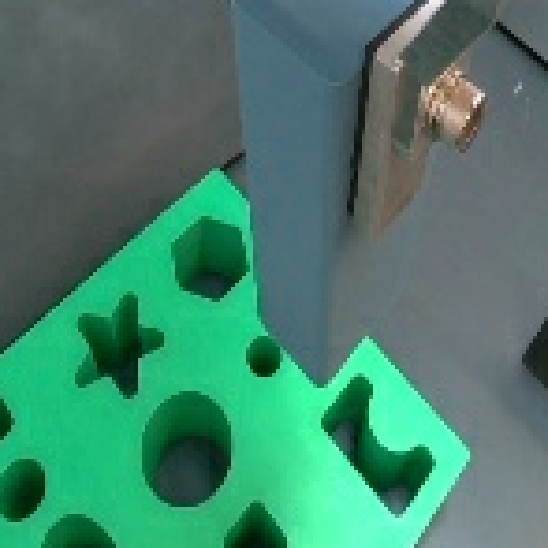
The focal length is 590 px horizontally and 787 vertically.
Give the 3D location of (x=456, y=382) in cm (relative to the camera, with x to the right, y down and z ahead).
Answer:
(13.2, 5.9, 42.0)

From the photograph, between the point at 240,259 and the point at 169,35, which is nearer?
the point at 240,259

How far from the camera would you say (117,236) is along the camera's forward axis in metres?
0.444

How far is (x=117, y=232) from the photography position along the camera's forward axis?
44.4cm

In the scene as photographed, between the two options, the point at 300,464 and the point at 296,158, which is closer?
the point at 296,158

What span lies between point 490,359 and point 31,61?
0.362m

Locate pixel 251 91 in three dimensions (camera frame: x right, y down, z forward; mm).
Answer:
(-5, -31, 133)

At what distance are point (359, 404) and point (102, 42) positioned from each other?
0.870 ft

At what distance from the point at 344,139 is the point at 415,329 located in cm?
33.3

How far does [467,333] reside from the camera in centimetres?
43.9

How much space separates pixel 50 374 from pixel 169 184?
15.7 cm

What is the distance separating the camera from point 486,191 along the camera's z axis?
1.645 ft

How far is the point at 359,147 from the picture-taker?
4.91 inches

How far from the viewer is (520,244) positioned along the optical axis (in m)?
0.479

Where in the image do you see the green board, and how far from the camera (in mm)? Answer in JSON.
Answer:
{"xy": [46, 490], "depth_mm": 323}

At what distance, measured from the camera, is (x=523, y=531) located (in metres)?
0.375

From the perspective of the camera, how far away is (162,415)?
354 millimetres
